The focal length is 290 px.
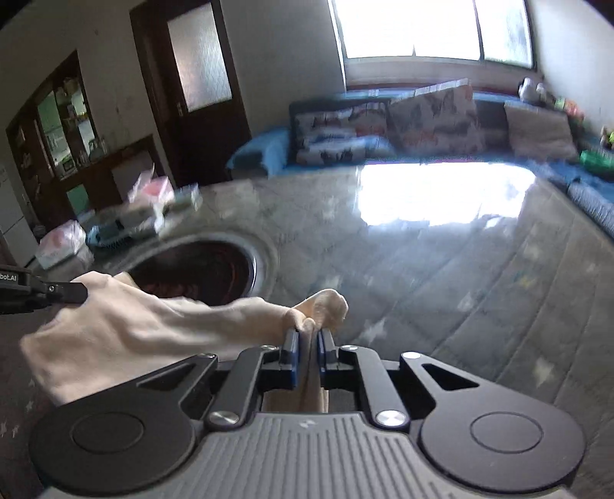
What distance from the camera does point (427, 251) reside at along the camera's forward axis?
0.283 meters

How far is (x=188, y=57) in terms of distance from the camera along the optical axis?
1.939 meters

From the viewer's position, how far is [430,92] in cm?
144.9

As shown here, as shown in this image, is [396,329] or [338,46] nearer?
[396,329]

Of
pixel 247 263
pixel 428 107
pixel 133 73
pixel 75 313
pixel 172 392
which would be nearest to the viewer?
pixel 172 392

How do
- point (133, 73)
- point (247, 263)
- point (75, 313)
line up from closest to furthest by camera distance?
point (75, 313) → point (247, 263) → point (133, 73)

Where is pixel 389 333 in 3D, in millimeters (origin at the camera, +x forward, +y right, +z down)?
(210, 64, 51)

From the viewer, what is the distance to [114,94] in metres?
1.911

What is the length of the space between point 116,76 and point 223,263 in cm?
290.6

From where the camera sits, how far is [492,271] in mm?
238

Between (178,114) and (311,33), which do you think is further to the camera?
(178,114)

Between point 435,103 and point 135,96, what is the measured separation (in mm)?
2506

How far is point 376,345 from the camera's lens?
204 mm

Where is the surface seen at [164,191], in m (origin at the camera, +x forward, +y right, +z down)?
(0.518, -0.291, -0.156)

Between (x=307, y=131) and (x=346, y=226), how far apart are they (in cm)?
161.3

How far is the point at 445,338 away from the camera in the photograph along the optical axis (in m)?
0.195

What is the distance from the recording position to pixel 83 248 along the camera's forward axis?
499 millimetres

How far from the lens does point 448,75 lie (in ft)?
6.192

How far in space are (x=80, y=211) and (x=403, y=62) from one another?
4347 millimetres

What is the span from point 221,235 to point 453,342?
1.083ft

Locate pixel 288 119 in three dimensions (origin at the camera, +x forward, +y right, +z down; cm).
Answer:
(191.8, -13.8, -110.4)

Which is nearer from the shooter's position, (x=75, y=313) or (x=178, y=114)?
(x=75, y=313)

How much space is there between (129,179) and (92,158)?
1.564ft
